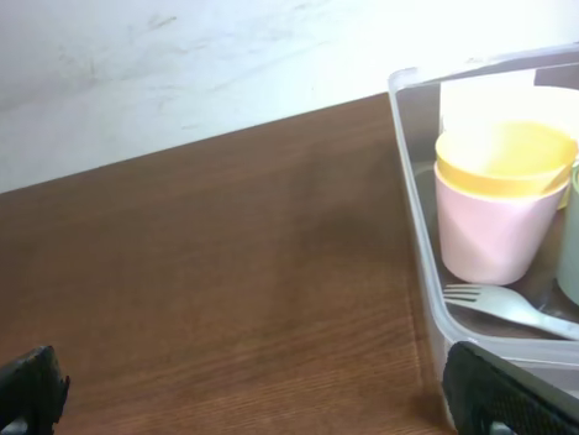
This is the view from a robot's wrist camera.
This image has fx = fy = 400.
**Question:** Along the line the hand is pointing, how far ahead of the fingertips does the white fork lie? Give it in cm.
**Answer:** Roughly 14.7 centimeters

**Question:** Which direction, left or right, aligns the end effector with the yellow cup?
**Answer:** Right

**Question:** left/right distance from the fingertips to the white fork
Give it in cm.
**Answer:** Right by 15.9 centimeters

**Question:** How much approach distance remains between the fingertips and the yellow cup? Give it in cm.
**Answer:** Roughly 18.8 centimeters

